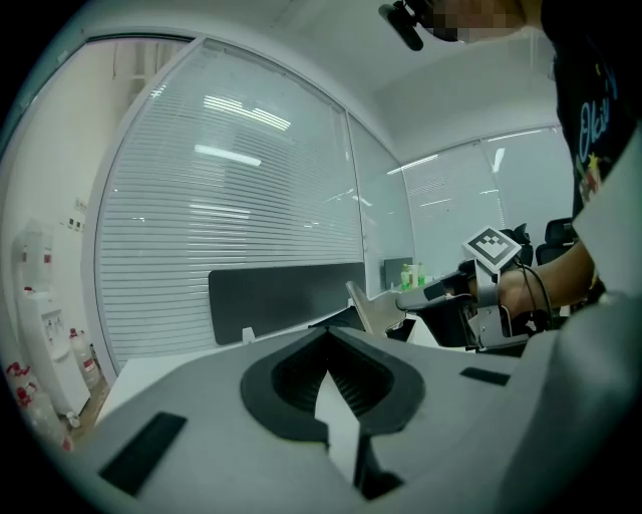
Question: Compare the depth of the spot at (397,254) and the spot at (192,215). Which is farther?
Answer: spot at (397,254)

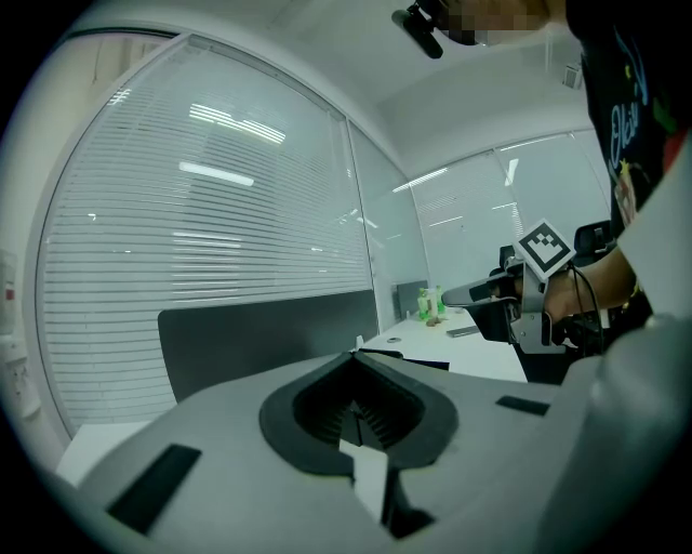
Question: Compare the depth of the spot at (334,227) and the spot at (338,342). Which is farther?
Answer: spot at (334,227)

